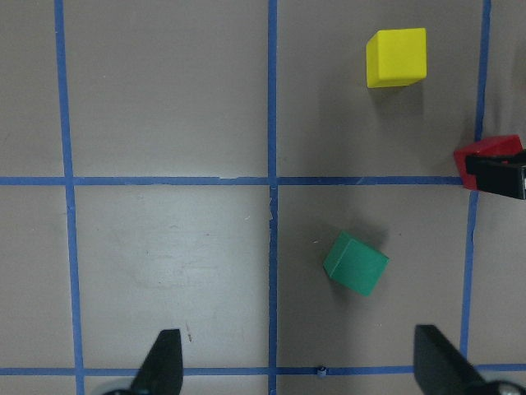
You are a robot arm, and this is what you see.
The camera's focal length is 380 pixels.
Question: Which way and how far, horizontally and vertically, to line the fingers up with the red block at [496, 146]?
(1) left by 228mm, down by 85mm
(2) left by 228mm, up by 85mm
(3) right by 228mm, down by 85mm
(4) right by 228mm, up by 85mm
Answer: 4

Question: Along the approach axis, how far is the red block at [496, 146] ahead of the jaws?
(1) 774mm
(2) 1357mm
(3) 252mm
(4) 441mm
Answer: 3

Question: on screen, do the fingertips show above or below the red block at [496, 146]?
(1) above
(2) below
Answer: 2

